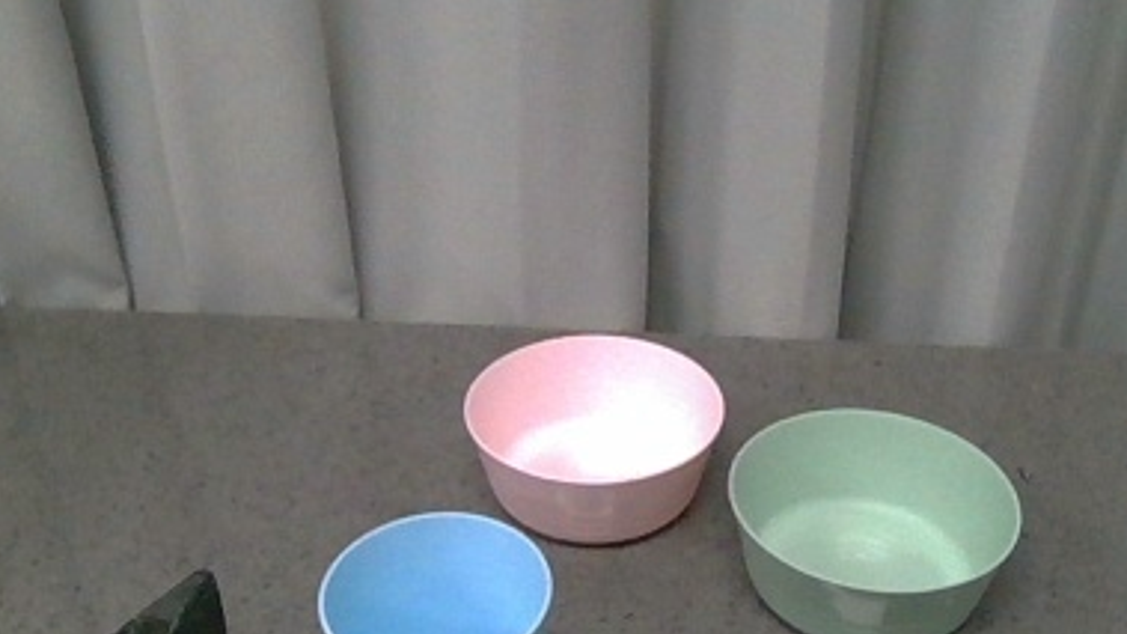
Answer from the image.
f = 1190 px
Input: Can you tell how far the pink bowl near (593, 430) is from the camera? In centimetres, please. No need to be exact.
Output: 61 cm
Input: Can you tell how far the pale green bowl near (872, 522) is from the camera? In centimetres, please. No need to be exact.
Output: 54 cm
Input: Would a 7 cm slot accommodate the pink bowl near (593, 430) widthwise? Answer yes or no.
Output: no
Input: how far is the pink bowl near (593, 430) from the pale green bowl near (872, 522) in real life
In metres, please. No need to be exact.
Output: 0.15 m
